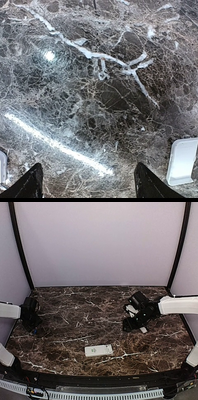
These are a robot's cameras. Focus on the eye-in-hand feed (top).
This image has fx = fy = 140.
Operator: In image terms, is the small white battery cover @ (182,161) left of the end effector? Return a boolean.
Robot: false
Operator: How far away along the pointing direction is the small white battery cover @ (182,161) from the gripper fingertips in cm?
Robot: 1.9 centimetres
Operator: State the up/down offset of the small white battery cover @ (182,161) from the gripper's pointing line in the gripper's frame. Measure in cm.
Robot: down: 2.7 centimetres
